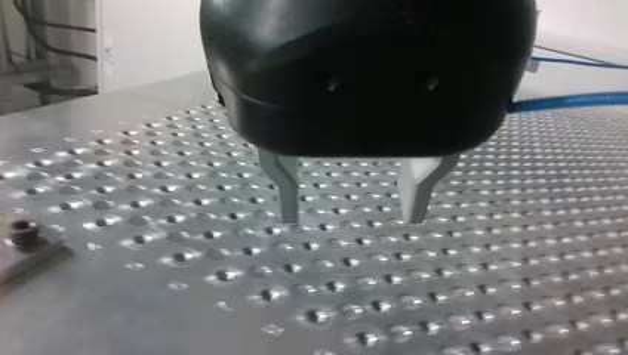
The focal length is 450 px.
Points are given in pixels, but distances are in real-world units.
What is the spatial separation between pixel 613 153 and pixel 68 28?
6.474ft

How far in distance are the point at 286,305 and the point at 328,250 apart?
0.043 meters

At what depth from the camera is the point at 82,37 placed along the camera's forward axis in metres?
1.816

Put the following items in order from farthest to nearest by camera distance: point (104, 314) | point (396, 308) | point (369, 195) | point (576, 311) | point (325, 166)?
point (325, 166)
point (369, 195)
point (576, 311)
point (396, 308)
point (104, 314)

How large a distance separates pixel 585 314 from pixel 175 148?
231 mm

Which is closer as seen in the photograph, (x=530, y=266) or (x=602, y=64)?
(x=530, y=266)

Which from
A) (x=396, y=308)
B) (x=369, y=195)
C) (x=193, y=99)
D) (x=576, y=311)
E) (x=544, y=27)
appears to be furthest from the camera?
(x=544, y=27)

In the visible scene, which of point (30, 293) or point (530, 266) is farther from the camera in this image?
point (530, 266)

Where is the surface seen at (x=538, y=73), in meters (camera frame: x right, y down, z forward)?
(0.525, -0.284, 1.082)

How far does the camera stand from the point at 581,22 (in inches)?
45.11

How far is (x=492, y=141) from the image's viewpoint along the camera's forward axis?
41.0 centimetres

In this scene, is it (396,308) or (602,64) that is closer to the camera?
(396,308)

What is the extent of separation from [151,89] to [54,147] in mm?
128

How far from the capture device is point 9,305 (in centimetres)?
14.5

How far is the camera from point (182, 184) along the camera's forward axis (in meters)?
0.235

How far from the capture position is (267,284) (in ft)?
0.585

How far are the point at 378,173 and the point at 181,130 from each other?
0.434 feet

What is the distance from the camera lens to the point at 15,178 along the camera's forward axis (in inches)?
8.24

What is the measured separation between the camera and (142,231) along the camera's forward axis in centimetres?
19.3

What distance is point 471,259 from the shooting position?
225mm

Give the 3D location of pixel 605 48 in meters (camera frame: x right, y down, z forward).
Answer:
(0.717, -0.361, 1.130)

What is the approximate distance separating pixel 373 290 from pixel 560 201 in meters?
0.193

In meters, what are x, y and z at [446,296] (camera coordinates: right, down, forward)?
(0.055, 0.045, 0.195)
